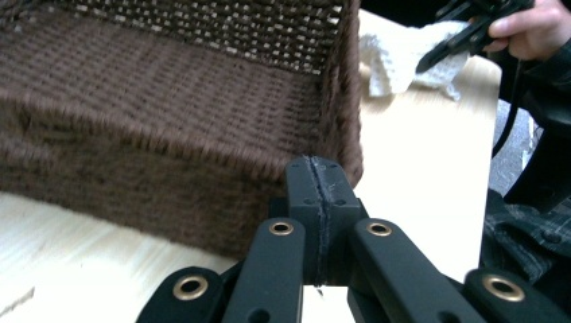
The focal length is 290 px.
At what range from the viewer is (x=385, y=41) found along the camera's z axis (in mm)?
347

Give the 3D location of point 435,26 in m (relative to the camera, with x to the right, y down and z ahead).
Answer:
(0.186, -0.168, 0.360)

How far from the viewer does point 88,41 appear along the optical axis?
349mm

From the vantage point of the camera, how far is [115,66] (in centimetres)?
32.9

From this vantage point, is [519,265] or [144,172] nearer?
[144,172]

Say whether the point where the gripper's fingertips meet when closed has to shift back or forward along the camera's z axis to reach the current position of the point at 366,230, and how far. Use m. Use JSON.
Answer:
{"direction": "back", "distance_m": 0.042}

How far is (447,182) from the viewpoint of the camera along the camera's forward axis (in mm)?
300

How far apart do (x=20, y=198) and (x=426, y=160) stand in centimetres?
37.0

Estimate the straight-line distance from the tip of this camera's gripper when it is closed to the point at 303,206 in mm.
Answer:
34

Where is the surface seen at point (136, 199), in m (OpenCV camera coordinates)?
(-0.097, 0.025, 0.190)

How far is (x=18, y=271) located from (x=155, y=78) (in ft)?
0.71

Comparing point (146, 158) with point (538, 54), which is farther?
point (538, 54)

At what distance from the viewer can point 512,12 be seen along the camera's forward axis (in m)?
0.33

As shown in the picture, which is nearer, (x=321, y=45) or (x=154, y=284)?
(x=154, y=284)

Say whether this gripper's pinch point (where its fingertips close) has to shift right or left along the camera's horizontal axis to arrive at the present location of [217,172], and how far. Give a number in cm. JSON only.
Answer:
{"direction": "left", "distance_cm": 4.5}

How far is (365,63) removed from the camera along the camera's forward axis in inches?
15.28

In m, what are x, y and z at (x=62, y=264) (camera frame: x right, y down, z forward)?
(-0.154, 0.071, 0.200)

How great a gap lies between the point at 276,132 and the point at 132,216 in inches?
6.17

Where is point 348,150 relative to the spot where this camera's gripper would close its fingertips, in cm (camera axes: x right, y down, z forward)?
(2.1, -1.3, 3.0)

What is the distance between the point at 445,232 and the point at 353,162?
0.595 feet

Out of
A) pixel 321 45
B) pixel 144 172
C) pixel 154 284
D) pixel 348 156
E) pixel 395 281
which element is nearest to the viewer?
pixel 395 281

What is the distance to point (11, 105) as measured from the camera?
151 mm

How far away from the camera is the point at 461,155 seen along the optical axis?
1.081ft

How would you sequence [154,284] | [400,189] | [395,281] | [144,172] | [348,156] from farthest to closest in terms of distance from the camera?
[400,189] > [154,284] > [144,172] > [348,156] > [395,281]

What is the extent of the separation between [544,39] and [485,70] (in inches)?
4.67

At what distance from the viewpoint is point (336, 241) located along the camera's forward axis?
81 millimetres

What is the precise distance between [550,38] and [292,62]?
30.3 centimetres
